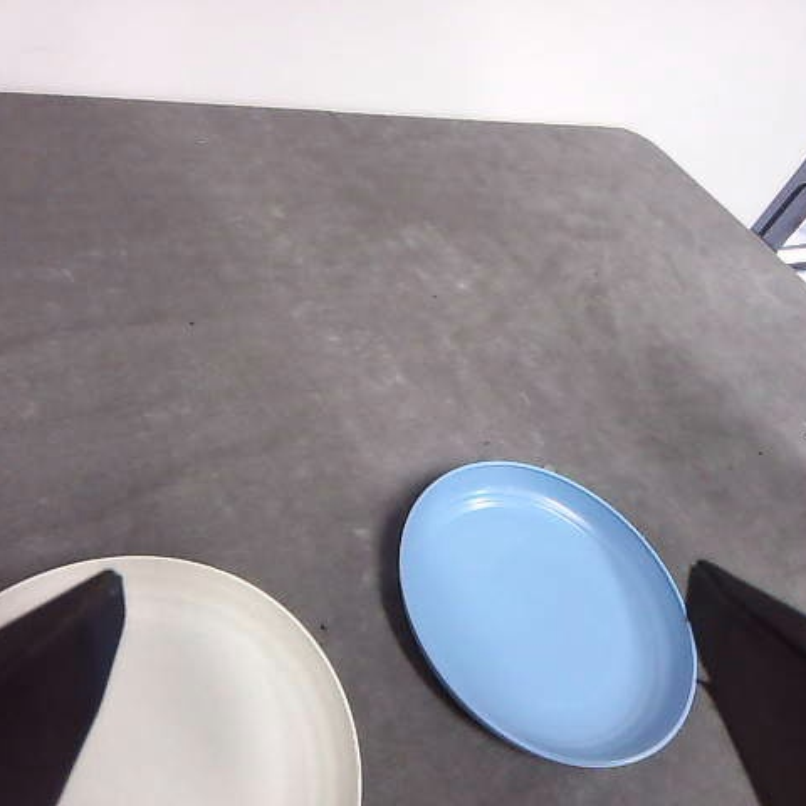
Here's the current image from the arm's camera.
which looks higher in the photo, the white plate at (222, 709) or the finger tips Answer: The finger tips are higher in the photo.
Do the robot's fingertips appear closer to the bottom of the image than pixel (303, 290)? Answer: Yes.
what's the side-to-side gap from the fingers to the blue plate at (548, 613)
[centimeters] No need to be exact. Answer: From here, 9 centimetres to the right.
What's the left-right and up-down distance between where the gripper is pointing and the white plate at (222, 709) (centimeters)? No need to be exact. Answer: Jog 9 centimetres to the left and 20 centimetres down.
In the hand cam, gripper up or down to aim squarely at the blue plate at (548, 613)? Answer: It has to go down to point at the blue plate at (548, 613).
